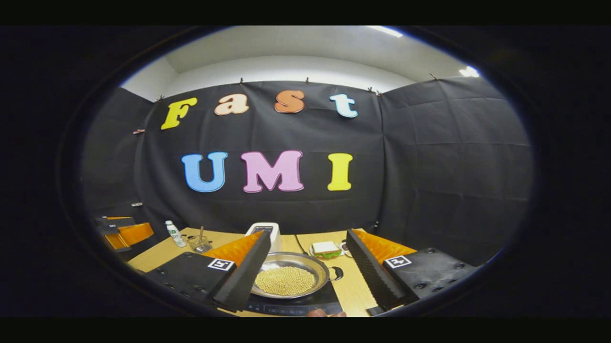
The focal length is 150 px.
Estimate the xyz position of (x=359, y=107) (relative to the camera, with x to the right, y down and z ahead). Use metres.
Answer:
(0.367, -0.586, 0.798)

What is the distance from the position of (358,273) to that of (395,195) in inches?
25.52

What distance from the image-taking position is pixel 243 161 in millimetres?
761

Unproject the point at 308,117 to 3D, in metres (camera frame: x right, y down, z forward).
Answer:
(0.013, -0.433, 0.767)

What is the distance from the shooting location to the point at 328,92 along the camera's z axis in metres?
0.751

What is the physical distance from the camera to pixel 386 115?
0.789 meters

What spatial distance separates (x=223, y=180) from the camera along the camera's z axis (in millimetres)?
760

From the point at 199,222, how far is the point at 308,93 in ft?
3.992

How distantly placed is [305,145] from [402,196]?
0.724 meters

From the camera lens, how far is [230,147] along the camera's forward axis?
736mm

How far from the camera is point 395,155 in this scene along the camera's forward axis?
805 millimetres

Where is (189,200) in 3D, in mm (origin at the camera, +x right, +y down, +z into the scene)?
(-775, 135, 704)

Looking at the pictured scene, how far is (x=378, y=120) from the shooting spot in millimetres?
836

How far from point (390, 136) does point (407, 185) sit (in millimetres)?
387

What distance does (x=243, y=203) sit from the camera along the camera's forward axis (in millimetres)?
797

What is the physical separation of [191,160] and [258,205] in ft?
1.879

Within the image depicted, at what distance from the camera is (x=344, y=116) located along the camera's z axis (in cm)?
79.7

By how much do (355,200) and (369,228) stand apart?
31.4cm
